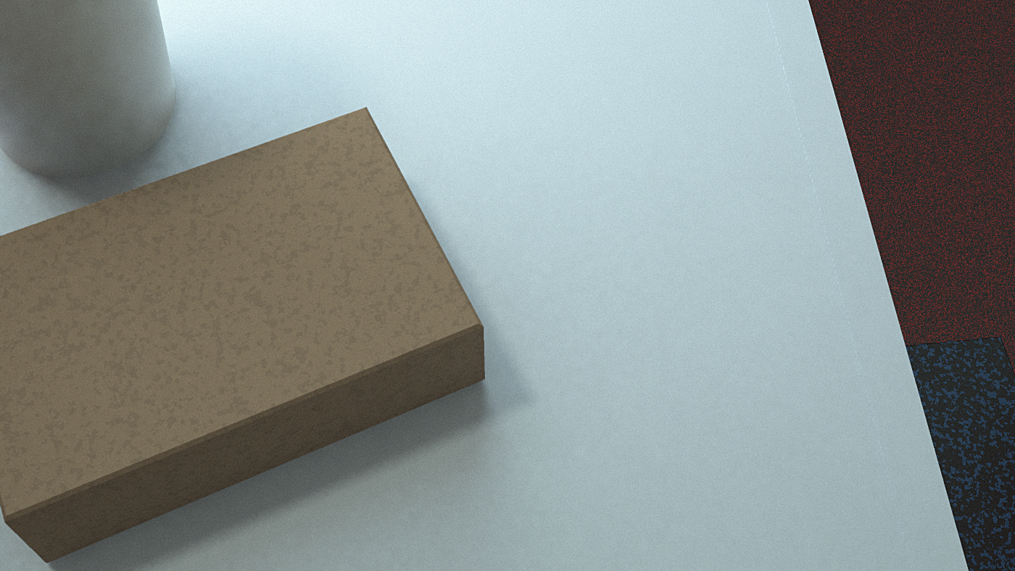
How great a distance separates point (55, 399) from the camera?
236 millimetres

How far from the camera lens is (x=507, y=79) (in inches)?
12.38

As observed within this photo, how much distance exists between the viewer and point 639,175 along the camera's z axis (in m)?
0.298

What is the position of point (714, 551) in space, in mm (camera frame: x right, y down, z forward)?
(43, 56, 247)

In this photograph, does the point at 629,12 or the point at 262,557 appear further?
the point at 629,12

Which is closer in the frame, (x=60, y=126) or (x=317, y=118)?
(x=60, y=126)

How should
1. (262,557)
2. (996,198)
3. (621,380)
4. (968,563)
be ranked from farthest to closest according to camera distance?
1. (996,198)
2. (968,563)
3. (621,380)
4. (262,557)

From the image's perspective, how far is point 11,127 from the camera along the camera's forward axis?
27.8 cm

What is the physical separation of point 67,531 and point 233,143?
11.0 cm

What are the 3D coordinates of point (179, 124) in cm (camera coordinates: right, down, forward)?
(-8.5, -4.2, 30.6)

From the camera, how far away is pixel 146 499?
0.241 metres

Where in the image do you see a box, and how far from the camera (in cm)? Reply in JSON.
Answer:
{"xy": [218, 331], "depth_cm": 24.4}

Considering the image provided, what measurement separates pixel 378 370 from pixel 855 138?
195.5cm

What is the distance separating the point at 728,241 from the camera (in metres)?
0.287

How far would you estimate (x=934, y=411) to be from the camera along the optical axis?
0.975m

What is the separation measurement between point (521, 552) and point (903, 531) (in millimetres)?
81

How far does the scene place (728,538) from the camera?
0.814ft

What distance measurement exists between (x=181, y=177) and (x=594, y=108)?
0.356 feet
